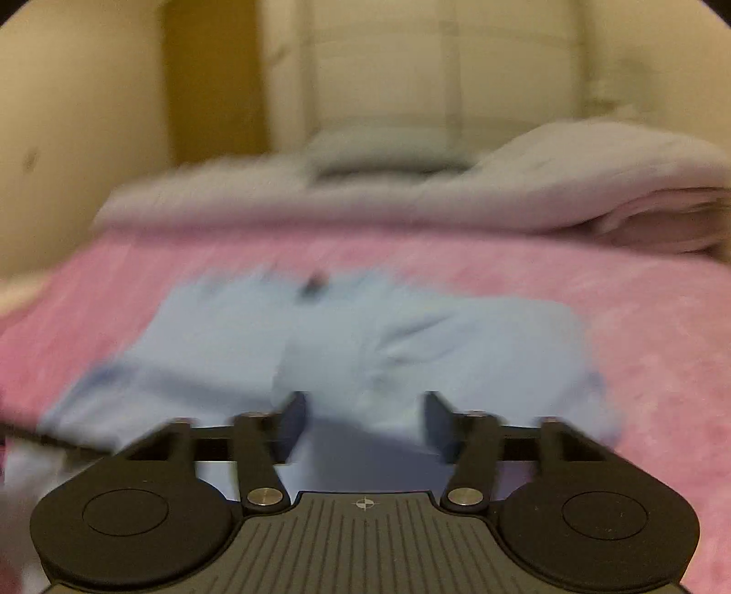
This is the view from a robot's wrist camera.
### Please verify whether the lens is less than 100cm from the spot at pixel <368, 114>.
No.

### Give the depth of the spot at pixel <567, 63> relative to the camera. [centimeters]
129.0cm.

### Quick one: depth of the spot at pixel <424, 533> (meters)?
0.049m.

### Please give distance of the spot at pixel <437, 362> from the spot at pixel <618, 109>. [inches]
76.4in.

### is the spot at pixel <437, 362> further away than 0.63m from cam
No.

